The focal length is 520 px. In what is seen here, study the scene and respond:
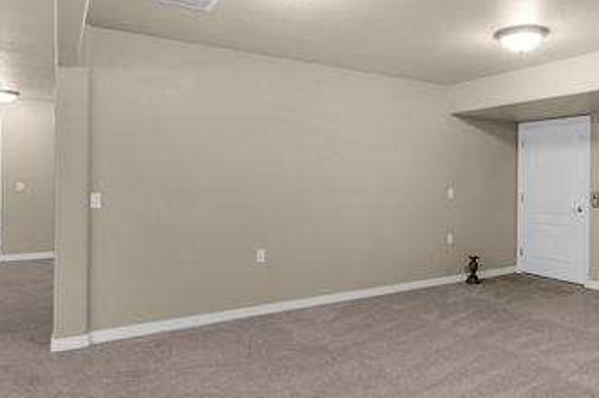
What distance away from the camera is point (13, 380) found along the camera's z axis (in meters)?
3.63

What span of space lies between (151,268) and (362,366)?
1.99 meters

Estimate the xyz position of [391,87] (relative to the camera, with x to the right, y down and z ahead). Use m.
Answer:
(1.06, -1.26, 5.69)

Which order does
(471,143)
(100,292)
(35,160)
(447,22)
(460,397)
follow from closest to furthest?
(460,397) < (447,22) < (100,292) < (471,143) < (35,160)

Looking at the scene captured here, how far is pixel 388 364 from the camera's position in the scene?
142 inches

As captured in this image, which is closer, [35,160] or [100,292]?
[100,292]

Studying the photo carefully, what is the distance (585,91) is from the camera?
444cm

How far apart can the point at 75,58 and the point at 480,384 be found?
3.62 metres

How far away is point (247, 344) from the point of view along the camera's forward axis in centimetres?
413

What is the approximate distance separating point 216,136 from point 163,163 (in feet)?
1.70

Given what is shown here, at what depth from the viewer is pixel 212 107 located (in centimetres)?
475

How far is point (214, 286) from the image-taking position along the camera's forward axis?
4.79 metres

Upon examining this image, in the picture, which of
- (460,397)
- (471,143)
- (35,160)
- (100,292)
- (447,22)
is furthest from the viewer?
(35,160)

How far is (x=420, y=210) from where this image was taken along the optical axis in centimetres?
594

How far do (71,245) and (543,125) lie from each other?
18.0ft

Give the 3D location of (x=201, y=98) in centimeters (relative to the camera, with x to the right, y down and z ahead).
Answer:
(-83, -90, 470)

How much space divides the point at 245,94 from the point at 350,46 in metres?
1.09

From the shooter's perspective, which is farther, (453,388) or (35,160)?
(35,160)

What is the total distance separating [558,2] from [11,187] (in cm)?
831

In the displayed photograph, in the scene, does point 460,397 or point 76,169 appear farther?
point 76,169

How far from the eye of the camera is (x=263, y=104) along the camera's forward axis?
16.3ft

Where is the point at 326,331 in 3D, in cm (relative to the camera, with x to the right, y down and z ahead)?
(25, 110, 439)

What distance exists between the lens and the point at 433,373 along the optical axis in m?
3.40
